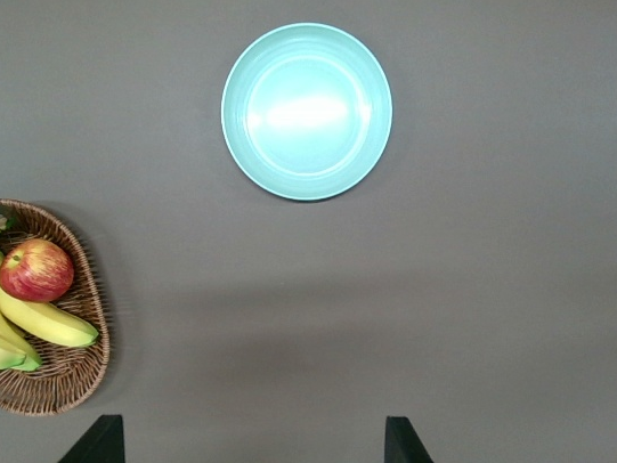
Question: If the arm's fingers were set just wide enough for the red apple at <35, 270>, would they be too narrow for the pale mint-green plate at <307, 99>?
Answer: Yes

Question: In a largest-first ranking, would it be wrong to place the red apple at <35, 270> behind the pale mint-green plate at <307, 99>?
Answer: No

